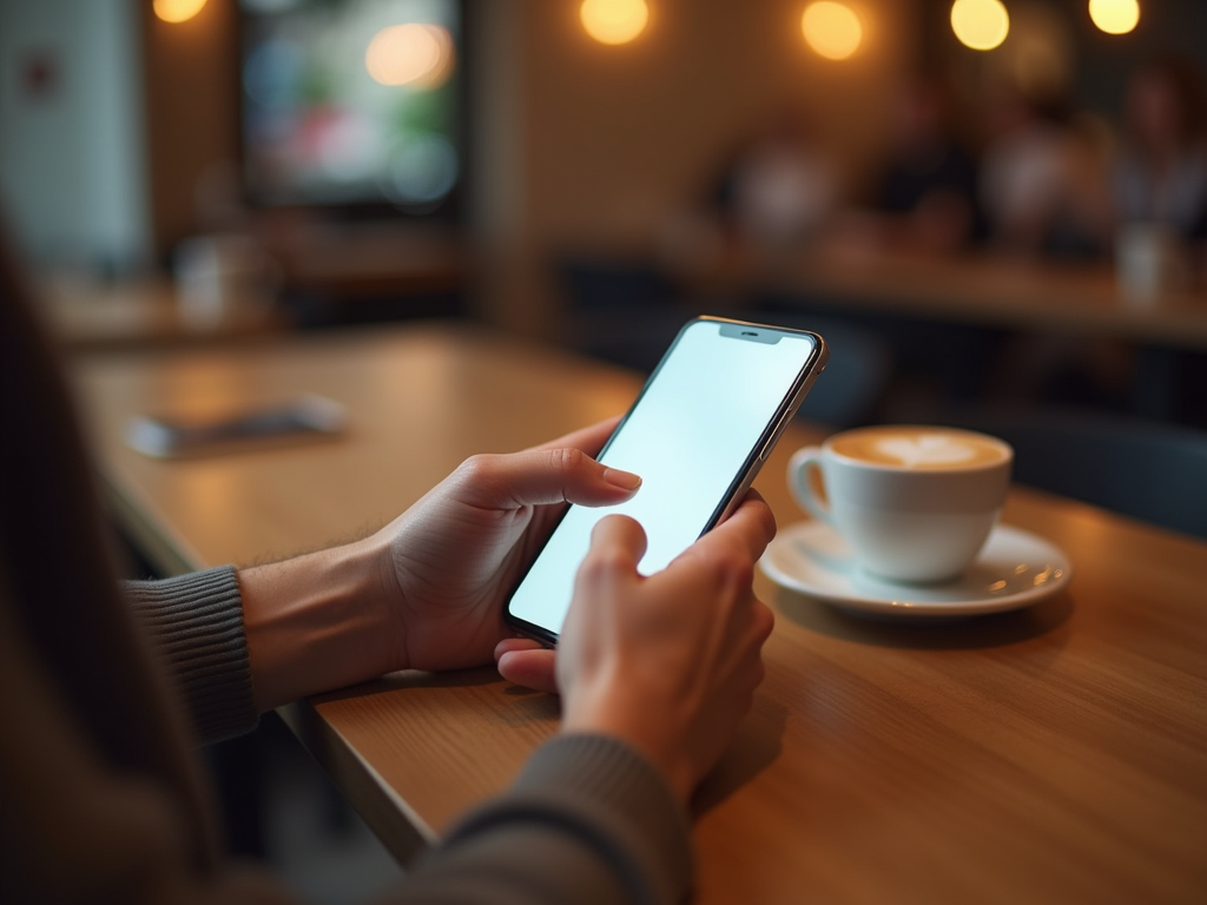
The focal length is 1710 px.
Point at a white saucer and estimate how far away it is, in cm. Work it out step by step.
Location: (964, 594)
Edges: (759, 565), (1068, 580)
Span in pixels = √((1068 − 759)² + (580 − 565)²) = 309 px
True span ≈ 13.3 cm
Distance = focal length × true span ÷ span in pixels = 1710 × 13.3 ÷ 309 = 73.6 cm
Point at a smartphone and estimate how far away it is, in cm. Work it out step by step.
Location: (681, 450)
Edges: (521, 632), (792, 330)
Span in pixels = √((792 − 521)² + (632 − 330)²) = 406 px
True span ≈ 16.0 cm
Distance = focal length × true span ÷ span in pixels = 1710 × 16.0 ÷ 406 = 67.4 cm
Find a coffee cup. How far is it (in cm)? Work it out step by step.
Location: (907, 495)
Edges: (789, 486), (1001, 504)
Span in pixels = √((1001 − 789)² + (504 − 486)²) = 213 px
True span ≈ 8.9 cm
Distance = focal length × true span ÷ span in pixels = 1710 × 8.9 ÷ 213 = 71.5 cm
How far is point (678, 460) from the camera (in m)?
0.679
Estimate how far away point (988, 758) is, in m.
0.595
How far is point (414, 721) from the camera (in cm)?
63.0
